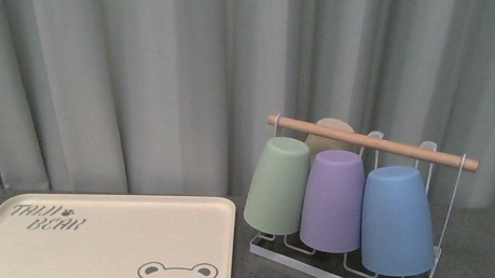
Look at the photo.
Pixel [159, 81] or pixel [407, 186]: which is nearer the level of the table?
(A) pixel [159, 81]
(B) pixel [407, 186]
(B) pixel [407, 186]
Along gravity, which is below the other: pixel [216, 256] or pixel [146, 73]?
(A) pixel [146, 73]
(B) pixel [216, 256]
(B) pixel [216, 256]
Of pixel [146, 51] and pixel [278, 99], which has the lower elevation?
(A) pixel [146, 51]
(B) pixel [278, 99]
(B) pixel [278, 99]
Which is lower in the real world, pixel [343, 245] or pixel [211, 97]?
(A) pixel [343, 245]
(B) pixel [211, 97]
(A) pixel [343, 245]
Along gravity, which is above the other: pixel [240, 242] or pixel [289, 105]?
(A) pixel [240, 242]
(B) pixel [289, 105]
(B) pixel [289, 105]
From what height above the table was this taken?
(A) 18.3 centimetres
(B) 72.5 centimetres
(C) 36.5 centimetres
(C) 36.5 centimetres
